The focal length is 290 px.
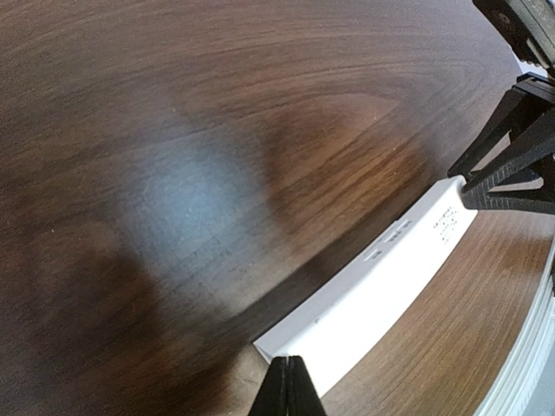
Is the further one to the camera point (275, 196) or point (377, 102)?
point (377, 102)

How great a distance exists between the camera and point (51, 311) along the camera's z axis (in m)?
0.083

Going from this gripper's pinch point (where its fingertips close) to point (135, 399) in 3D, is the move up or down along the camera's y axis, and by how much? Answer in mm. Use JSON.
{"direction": "down", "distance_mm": 20}

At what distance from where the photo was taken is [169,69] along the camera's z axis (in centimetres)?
11.4

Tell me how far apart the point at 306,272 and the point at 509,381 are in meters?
0.295

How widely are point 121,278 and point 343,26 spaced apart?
0.639 feet

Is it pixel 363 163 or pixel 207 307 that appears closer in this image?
pixel 207 307

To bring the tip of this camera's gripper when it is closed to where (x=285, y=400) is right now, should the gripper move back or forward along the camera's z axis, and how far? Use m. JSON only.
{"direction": "back", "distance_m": 0.026}

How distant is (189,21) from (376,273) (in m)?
0.151

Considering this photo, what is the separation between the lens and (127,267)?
99mm

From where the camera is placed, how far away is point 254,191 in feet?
0.409

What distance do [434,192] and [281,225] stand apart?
0.095 meters

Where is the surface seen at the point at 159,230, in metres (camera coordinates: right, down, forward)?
(-0.048, 0.005, 0.106)

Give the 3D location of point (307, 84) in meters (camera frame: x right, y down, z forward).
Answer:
(0.012, -0.070, 0.145)

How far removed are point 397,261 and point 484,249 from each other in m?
0.141

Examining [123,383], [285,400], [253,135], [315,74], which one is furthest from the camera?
[315,74]

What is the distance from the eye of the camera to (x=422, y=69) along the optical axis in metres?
0.198

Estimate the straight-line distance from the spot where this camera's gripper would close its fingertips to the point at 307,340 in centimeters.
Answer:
1.3

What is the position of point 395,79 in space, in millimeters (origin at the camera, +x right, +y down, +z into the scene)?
(76, -95, 178)

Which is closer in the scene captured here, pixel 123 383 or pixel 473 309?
pixel 123 383

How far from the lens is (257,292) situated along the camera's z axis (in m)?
0.120

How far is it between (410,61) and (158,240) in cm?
21.4

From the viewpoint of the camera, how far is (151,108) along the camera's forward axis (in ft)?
0.358

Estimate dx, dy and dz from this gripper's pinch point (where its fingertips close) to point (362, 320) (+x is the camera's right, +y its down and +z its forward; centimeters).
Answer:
(3.1, -1.1, 1.8)

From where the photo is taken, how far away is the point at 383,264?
12.0 cm

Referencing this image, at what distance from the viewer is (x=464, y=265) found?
7.35 inches

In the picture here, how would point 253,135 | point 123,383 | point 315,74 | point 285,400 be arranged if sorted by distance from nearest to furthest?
point 285,400
point 123,383
point 253,135
point 315,74
